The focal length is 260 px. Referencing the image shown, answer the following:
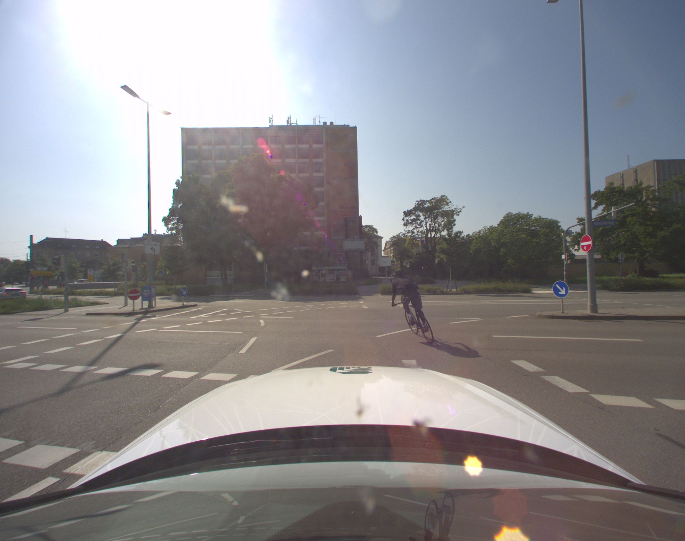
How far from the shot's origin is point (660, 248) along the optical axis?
2624 cm

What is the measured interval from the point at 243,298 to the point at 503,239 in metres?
26.4

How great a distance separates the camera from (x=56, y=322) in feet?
34.5

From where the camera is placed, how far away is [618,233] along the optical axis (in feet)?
100

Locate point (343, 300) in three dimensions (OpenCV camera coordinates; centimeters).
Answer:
(-25, 220, 1810)

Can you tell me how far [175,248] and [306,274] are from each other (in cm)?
1915

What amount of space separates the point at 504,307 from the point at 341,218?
177 feet

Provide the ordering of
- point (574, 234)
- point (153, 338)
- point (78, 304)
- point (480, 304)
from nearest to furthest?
point (153, 338)
point (480, 304)
point (78, 304)
point (574, 234)

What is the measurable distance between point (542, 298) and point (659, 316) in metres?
8.67

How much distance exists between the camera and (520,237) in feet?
83.2

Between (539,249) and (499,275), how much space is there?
14.5 m

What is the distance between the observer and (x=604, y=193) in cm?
3100

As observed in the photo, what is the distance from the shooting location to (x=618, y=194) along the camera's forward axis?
1133 inches

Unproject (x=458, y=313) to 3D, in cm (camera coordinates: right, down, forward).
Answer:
(443, 175, 1025)

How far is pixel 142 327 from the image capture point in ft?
28.7

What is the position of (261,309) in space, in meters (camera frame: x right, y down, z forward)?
(-4.50, 2.09, 13.41)

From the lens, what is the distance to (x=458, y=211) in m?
51.4

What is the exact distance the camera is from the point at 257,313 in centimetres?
1190

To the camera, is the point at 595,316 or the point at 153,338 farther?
the point at 595,316

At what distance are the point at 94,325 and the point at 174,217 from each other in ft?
96.5

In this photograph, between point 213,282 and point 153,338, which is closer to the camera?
point 153,338

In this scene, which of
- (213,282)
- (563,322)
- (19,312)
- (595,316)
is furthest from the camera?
(213,282)

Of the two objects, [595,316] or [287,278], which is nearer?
[595,316]
